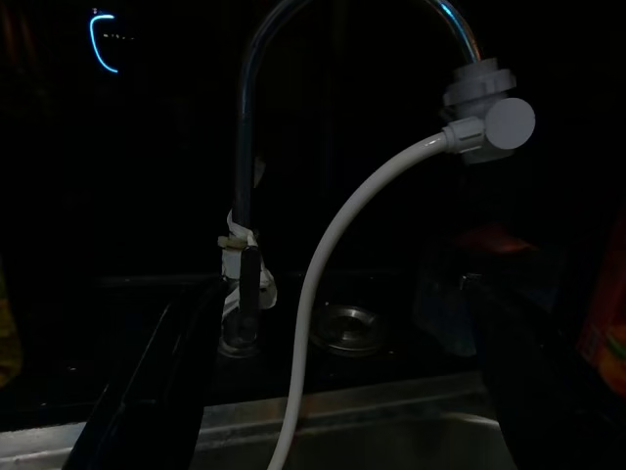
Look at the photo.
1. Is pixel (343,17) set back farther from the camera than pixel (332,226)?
Yes
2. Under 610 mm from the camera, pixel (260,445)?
Yes
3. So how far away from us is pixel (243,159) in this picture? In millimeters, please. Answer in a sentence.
The depth is 287 mm.
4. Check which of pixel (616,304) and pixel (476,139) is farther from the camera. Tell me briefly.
Probably pixel (616,304).
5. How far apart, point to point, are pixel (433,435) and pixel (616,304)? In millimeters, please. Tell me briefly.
About 184 mm.
